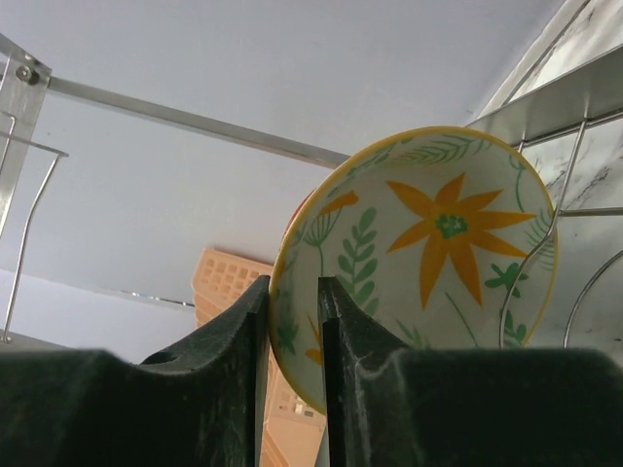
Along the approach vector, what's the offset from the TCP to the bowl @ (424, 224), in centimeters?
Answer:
3.5
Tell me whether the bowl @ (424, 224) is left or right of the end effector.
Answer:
right
